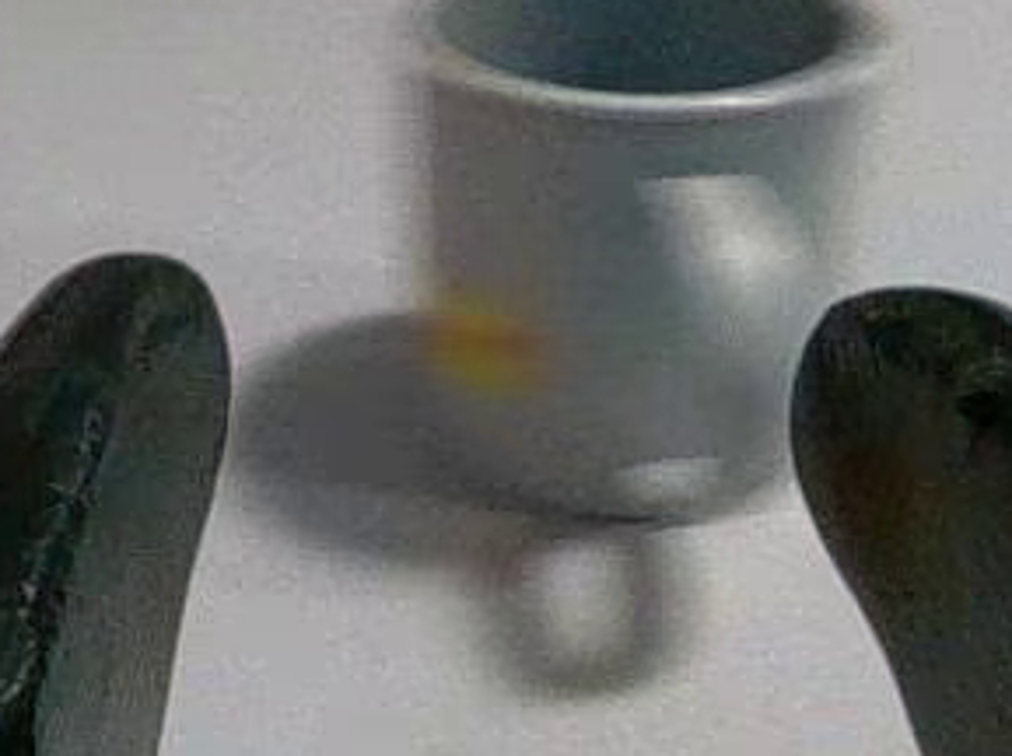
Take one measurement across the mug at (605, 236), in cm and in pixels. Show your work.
Real size ≈ 7.0 cm
Edges: (428, 236), (842, 236)
Size in the image = 842 − 428 = 414 px
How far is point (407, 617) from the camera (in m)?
0.235
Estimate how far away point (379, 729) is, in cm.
21.4
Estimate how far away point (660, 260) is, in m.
0.220
